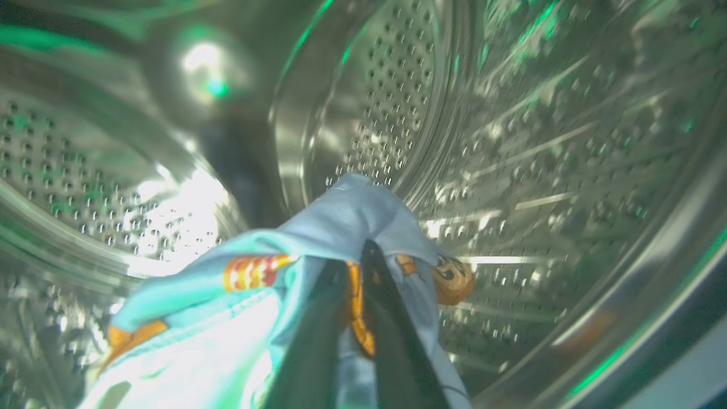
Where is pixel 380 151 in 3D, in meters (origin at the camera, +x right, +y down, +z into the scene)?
(0.019, -0.046, 0.288)

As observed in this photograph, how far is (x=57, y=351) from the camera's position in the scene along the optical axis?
207 millimetres

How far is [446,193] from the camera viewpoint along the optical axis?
0.288m

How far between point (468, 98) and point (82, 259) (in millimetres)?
390

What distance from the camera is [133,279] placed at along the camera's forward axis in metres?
0.267

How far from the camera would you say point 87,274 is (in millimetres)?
247

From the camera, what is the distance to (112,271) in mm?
260

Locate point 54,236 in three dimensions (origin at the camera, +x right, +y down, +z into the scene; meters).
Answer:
(-0.274, 0.035, 0.233)

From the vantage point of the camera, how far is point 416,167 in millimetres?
298

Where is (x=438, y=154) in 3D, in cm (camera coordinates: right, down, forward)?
(7.8, -4.3, 28.7)

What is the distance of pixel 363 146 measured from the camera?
0.283 meters

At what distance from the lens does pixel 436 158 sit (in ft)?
0.947

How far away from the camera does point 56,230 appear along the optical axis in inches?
9.22
